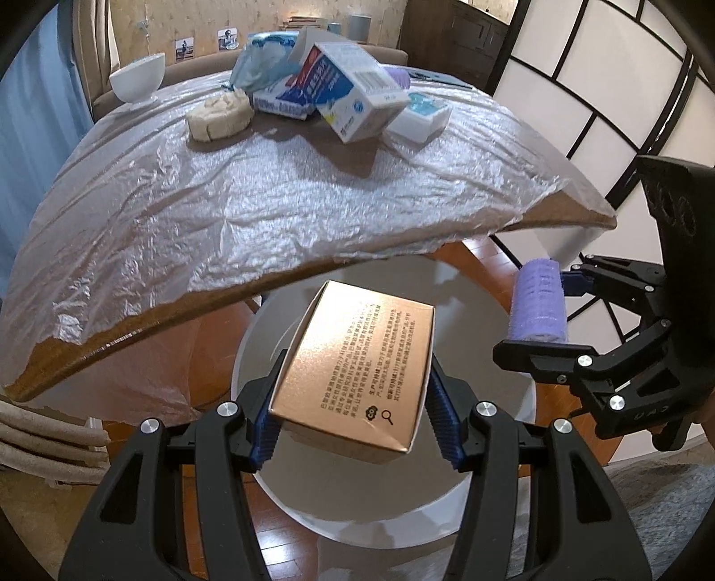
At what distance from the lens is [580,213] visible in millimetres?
198

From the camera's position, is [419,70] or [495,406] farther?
[419,70]

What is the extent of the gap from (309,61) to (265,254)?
0.151m

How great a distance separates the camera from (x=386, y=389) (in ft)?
0.255

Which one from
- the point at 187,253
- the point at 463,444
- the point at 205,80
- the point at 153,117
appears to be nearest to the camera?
the point at 463,444

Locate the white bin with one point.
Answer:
(485, 357)

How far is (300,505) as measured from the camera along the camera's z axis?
0.484 feet

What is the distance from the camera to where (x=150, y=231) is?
0.116m

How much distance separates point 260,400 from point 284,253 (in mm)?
66

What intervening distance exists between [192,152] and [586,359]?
273 mm

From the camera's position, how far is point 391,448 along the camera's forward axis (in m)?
0.066

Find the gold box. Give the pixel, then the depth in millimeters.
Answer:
[357, 357], 84 millimeters

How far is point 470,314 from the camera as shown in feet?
0.814

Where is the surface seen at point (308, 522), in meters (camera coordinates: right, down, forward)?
(-0.033, 0.164, 0.140)

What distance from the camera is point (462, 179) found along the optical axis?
0.579 feet

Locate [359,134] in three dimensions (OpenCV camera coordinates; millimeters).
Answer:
(3, -112, 175)

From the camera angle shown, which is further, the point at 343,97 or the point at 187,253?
the point at 343,97

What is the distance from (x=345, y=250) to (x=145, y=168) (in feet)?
0.559

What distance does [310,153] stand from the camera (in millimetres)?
167
